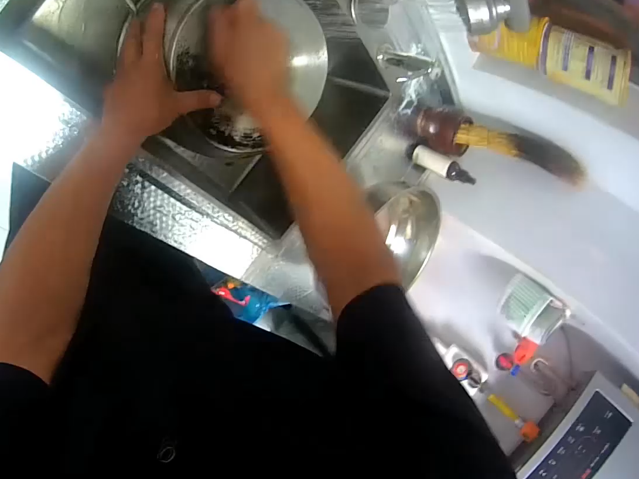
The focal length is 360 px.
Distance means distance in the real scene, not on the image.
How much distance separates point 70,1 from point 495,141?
2.652 feet

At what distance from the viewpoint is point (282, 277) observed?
70.3cm

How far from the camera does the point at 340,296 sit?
0.364m

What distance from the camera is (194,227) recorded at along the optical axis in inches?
19.81

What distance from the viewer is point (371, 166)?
2.363ft

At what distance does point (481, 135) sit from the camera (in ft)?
2.216

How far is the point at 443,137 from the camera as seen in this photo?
699 mm

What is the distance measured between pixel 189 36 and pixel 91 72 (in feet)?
0.739

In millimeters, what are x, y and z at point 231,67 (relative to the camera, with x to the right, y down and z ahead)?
(-91, -191, 358)

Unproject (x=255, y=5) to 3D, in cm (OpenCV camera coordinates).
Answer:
(-5.9, -26.2, 33.9)

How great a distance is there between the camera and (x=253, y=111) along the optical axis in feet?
1.248

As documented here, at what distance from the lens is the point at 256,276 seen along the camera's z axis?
2.122 feet

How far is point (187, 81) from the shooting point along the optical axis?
378 mm

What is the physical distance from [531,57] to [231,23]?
1.639 ft

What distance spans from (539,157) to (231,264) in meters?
0.637

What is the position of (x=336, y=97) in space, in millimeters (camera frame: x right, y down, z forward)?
(57, -385, 935)
